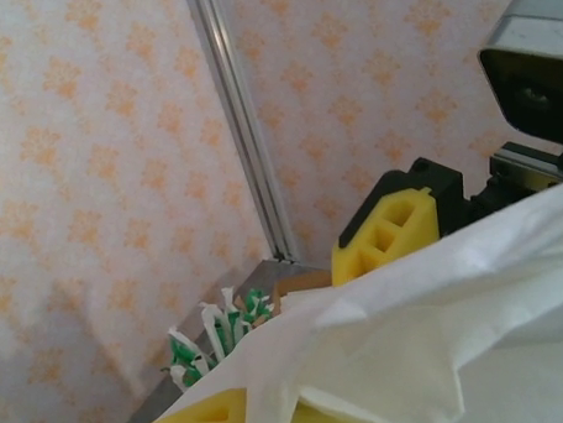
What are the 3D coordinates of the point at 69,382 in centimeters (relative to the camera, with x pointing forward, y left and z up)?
(64.7, 29.3, -23.7)

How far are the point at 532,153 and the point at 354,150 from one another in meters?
0.625

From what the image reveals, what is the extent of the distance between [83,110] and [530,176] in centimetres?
58.9

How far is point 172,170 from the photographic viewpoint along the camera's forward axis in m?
0.775

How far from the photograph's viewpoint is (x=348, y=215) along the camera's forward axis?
0.895m

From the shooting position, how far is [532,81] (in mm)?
131

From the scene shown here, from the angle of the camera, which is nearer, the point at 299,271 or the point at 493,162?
the point at 493,162

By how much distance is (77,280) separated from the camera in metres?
0.649

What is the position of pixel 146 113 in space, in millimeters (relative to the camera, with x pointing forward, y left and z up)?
(722, 203, 146)

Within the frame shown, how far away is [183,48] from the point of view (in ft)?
2.527

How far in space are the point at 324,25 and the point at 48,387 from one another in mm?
631

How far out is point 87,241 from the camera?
2.157 ft

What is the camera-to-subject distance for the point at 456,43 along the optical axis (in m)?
0.636

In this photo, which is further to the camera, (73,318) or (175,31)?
(175,31)

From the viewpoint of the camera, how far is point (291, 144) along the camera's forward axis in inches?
34.10

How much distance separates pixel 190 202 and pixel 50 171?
0.257m

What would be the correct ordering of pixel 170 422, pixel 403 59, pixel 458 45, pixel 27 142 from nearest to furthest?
pixel 170 422
pixel 27 142
pixel 458 45
pixel 403 59
